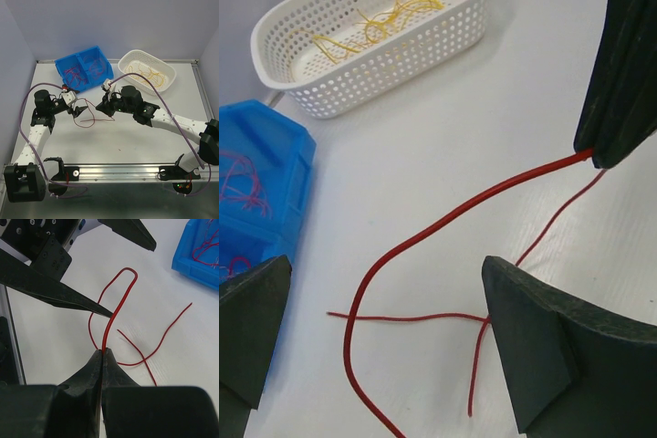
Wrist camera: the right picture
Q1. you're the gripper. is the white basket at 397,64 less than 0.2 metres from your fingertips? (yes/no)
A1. No.

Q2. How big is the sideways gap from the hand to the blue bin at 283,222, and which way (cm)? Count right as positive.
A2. -12.0

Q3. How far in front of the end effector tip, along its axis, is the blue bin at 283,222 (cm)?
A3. 16.4

